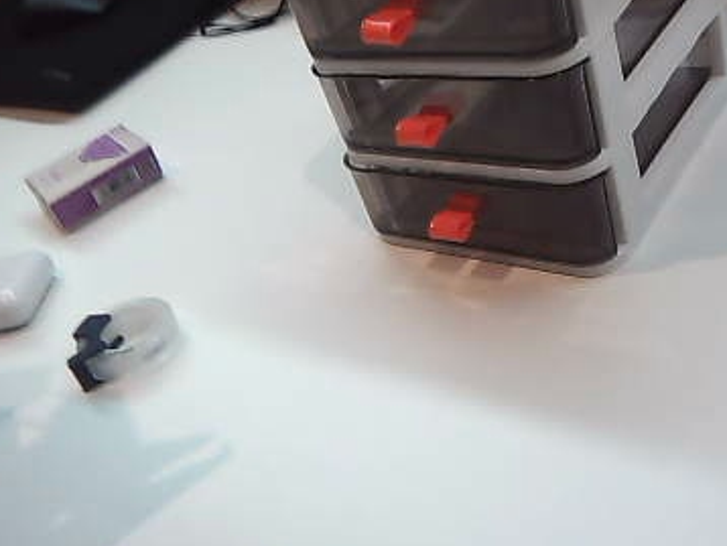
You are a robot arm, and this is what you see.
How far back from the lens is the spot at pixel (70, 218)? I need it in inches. ~22.6 inches
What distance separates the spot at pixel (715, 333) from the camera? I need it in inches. ~14.0 inches
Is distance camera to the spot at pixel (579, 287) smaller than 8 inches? No
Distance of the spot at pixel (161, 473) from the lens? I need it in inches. ~15.3 inches
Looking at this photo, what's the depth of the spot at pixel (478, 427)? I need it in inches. ~14.0 inches
